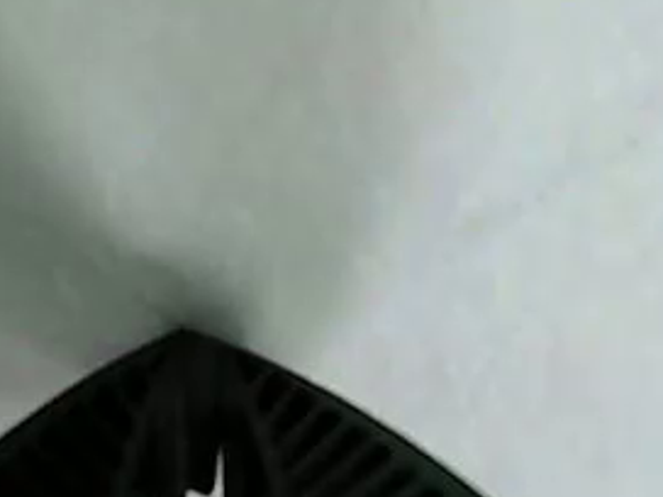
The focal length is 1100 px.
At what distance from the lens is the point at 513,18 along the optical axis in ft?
0.41

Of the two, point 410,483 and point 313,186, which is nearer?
point 410,483

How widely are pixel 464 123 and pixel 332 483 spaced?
0.05 meters

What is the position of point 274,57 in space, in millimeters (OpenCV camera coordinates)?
(-6, -22, 124)

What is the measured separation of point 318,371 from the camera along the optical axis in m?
0.15

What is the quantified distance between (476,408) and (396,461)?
2.11 inches

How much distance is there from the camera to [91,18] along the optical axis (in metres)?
0.12

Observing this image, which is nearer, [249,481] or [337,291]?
[249,481]

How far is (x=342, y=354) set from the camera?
149 millimetres

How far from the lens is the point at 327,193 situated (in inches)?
5.30

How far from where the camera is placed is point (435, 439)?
0.16m

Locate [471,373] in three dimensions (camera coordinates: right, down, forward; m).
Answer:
(0.019, 0.017, 0.154)

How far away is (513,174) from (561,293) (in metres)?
0.02

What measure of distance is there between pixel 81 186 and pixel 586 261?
65mm

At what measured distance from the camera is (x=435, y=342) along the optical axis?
15.0 cm

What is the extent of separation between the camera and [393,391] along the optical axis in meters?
0.15

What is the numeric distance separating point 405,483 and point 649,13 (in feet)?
0.20

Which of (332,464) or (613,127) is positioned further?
(613,127)

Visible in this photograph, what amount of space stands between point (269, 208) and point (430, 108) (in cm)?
2.3

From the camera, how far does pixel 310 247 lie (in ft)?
0.46

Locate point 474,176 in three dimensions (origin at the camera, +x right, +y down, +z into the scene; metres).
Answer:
(0.017, -0.009, 0.136)
